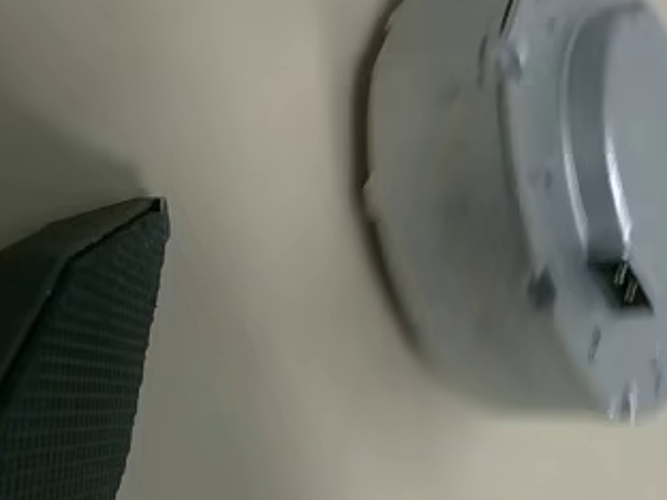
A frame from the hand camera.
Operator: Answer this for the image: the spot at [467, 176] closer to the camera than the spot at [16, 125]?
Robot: No
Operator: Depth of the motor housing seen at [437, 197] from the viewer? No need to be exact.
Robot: Around 13 cm
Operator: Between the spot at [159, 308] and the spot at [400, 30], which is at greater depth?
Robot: The spot at [400, 30]
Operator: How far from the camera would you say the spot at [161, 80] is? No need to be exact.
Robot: Around 11 cm
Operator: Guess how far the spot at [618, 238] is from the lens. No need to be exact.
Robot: Around 13 cm
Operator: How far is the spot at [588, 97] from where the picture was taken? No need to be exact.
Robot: Around 13 cm
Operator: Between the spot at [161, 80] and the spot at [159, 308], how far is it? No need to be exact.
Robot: Around 3 cm
